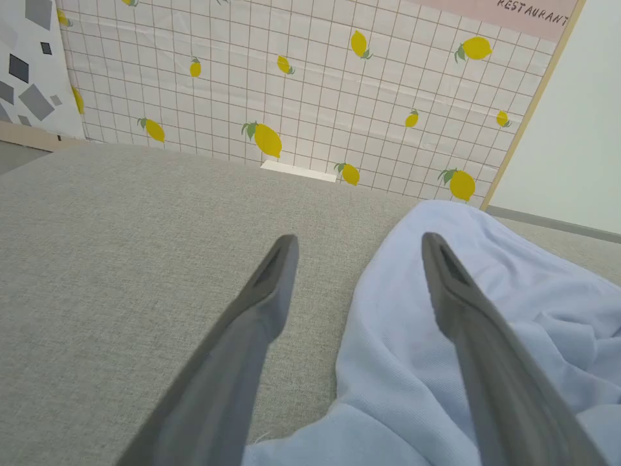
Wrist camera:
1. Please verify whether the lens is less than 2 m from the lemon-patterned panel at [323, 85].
Yep.
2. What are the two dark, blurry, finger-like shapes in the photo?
The gripper's fingers
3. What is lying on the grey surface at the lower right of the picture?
A crumpled light blue cloth
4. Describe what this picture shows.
Two dark gripper fingers reach over a grey surface with a pale blue cloth on it, in front of a white grid-lined panel decorated with yellow lemons.
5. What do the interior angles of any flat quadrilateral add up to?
They add up to 360 degrees.
